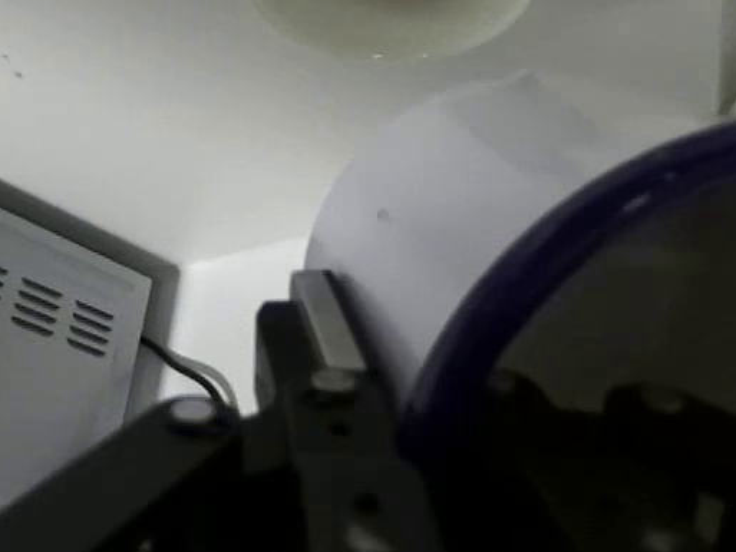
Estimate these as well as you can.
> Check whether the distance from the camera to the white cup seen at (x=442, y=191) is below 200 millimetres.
Yes.
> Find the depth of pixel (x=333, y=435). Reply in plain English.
Pixel (x=333, y=435) sits about 120 millimetres away.
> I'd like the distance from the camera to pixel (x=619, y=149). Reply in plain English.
Looks like 132 millimetres.
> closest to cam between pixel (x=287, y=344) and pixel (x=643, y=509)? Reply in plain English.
I'd say pixel (x=643, y=509).
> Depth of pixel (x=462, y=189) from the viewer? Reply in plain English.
That's 147 millimetres.
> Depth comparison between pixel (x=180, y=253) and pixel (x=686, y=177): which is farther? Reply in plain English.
Pixel (x=180, y=253) lies farther out.
